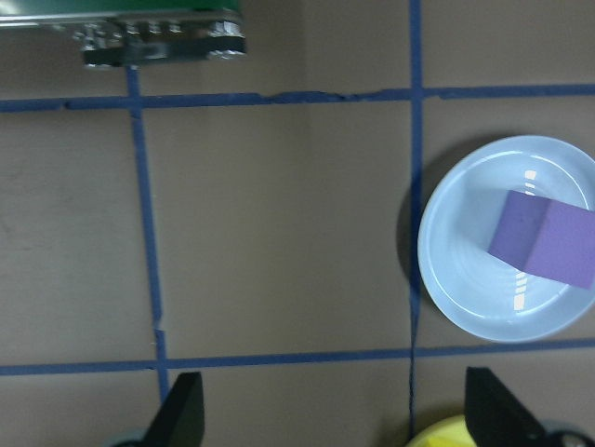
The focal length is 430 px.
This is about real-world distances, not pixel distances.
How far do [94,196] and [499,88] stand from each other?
0.37 meters

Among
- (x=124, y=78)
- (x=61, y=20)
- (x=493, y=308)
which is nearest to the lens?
(x=61, y=20)

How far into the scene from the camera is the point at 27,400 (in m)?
0.41

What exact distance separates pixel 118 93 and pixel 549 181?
15.31 inches

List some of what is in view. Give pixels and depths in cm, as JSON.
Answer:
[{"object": "pale blue plate", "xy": [446, 280], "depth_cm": 40.4}, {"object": "purple block", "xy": [544, 237], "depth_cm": 33.8}]

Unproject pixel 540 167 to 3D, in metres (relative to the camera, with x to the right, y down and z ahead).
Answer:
(0.216, -0.050, 0.388)

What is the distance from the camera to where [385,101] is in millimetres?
376

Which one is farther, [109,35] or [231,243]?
[231,243]

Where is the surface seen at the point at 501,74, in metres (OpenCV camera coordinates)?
(0.176, -0.130, 0.376)

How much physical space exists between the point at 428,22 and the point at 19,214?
0.39 metres

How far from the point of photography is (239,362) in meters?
0.42

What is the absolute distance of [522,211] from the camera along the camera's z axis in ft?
1.21

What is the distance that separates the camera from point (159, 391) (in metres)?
0.42

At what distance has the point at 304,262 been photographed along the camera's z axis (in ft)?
1.31

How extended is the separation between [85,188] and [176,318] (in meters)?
0.14

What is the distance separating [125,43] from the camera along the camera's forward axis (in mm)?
310

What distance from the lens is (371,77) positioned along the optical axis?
372 millimetres

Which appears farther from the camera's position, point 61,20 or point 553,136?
point 553,136
